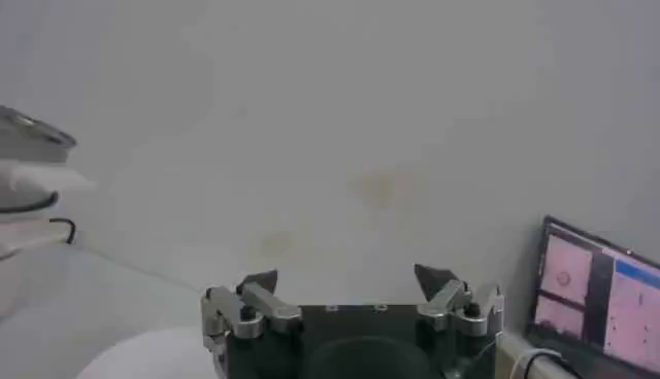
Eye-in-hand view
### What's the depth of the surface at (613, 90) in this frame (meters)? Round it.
0.75 m, roughly.

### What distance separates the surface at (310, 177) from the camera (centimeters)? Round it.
The depth is 69 cm.

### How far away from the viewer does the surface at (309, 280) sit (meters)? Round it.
Somewhere near 0.71 m.

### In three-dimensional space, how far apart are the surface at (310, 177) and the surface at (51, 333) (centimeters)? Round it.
Around 46 cm.

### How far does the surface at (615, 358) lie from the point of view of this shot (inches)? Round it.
28 in, roughly.

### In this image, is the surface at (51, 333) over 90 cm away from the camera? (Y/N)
N

